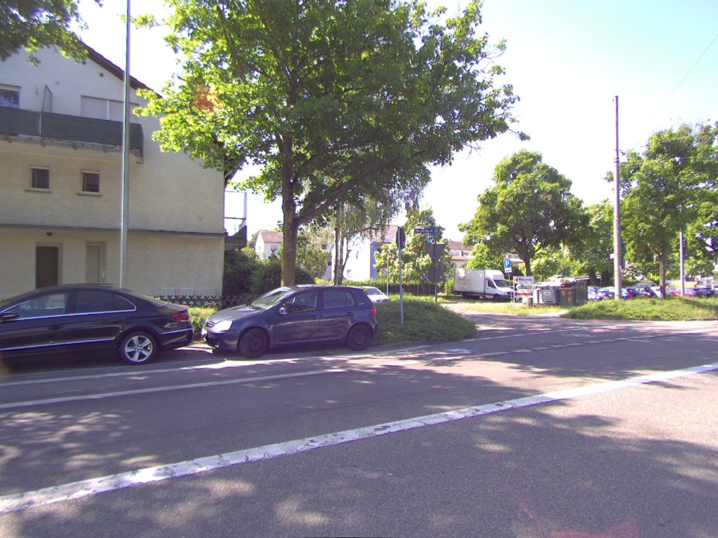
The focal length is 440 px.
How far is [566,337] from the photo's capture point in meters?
11.8

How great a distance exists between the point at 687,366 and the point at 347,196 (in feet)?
32.8

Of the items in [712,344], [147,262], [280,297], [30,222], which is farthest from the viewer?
[147,262]

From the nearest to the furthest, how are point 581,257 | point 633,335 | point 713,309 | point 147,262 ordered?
point 633,335, point 147,262, point 713,309, point 581,257

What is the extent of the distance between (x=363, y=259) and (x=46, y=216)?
46.4 meters

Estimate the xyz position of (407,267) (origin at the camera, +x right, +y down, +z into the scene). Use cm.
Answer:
(467, -12, 4243)

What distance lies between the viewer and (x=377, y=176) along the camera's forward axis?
1149 cm

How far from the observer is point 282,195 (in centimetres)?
1305

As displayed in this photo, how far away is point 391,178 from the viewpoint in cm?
1357

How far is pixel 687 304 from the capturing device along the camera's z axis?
22.9 metres

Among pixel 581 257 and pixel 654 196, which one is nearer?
pixel 654 196

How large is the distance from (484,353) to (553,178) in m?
22.4

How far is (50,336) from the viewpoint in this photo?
24.6 ft

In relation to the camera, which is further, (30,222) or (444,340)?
(30,222)

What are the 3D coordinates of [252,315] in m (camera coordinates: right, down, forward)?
(-2.25, 0.95, 9.29)

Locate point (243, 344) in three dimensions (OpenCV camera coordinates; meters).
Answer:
(-2.39, 1.49, 9.06)

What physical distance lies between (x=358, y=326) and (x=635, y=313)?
16.2 metres

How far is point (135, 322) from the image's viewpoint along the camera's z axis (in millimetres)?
8249

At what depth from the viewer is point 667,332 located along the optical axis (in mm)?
12721

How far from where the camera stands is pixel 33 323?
7391 mm

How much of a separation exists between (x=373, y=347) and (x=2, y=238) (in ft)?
46.1

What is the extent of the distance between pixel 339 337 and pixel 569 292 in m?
25.9

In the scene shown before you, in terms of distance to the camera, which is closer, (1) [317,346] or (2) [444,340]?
(1) [317,346]
